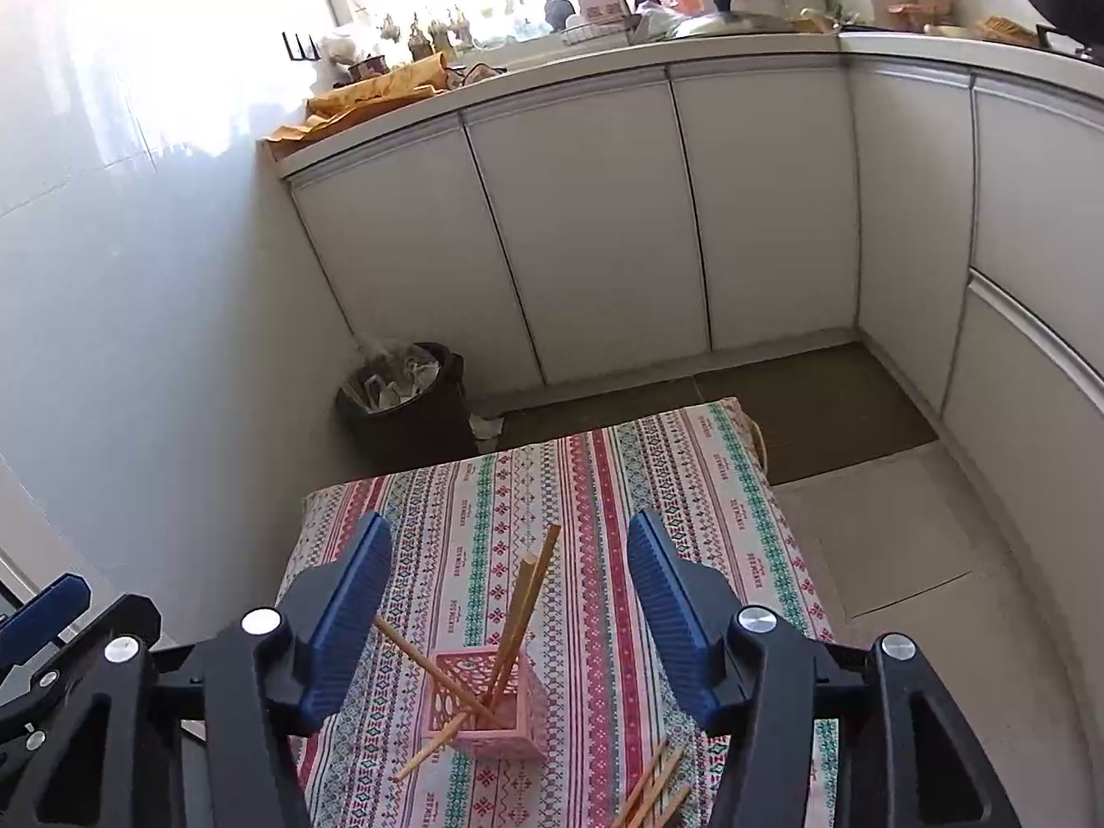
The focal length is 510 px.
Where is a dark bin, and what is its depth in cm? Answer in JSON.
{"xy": [425, 430], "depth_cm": 95.5}
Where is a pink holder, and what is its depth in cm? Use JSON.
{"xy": [521, 705], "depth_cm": 30.4}
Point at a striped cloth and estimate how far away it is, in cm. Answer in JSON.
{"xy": [457, 535], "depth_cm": 57.6}
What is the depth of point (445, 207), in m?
0.948
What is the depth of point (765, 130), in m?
0.800
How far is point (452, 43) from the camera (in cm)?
121.0
